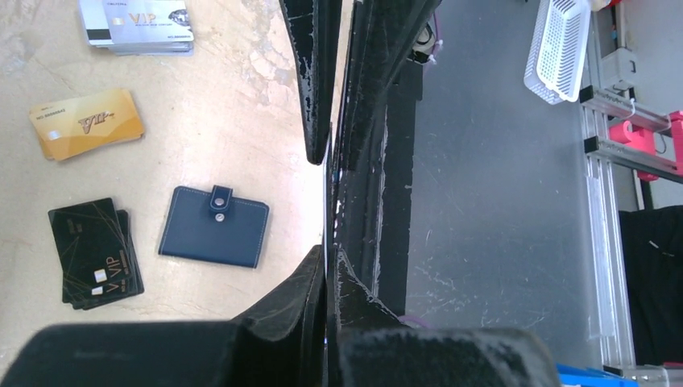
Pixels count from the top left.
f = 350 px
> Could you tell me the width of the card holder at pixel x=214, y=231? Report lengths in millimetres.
Best guess: 103 millimetres.
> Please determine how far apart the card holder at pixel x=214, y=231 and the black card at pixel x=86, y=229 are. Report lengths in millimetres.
The distance is about 120 millimetres.
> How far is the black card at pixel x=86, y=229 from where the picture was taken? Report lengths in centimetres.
Depth: 34 centimetres.
